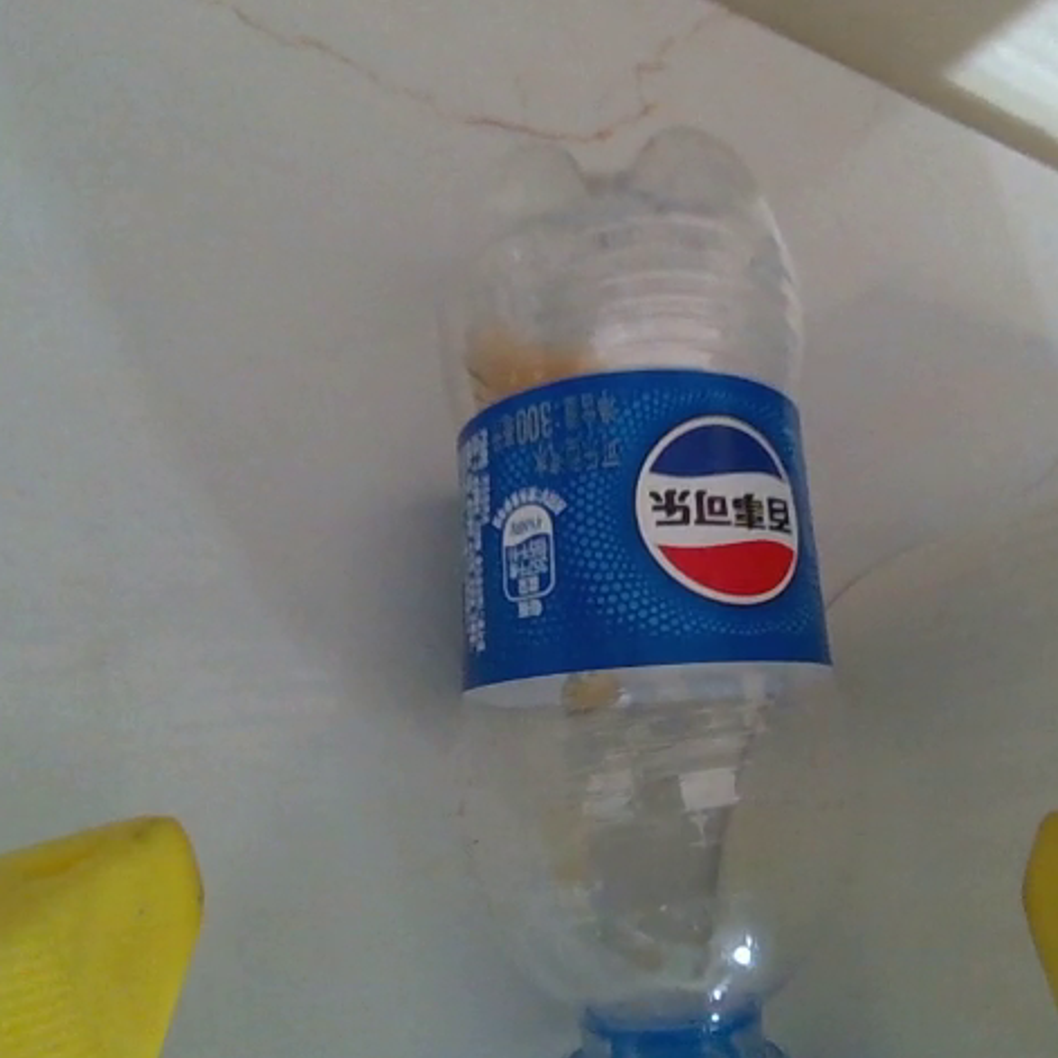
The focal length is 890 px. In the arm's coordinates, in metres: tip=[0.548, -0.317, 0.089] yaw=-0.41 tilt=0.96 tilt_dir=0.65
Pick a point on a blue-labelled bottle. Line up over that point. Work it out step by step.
Blue-labelled bottle: at (657, 782)
Going straight down, the gripper lands at: (397, 860)
Error right in the image ≈ 0.018 m
Error up in the image ≈ 0.010 m
Image right, in the arm's axes = (cos(yaw), sin(yaw)) = (cos(-0.41), sin(-0.41)) = (0.917, -0.399)
Image up, in the arm's axes = (-sin(yaw), cos(yaw)) = (0.399, 0.917)
Move = error right × image right + error up × image up = 0.018 × (0.917, -0.399) + 0.010 × (0.399, 0.917) = (0.020, 0.002) m
New position = tip + move = (0.548, -0.317) + (0.020, 0.002) = (0.568, -0.315) m
Distance to move = √(0.020² + 0.002²) = 0.02010 m
Lined up before moving (within 0.02 m)? 0.02010 ≥ 0.02, so no
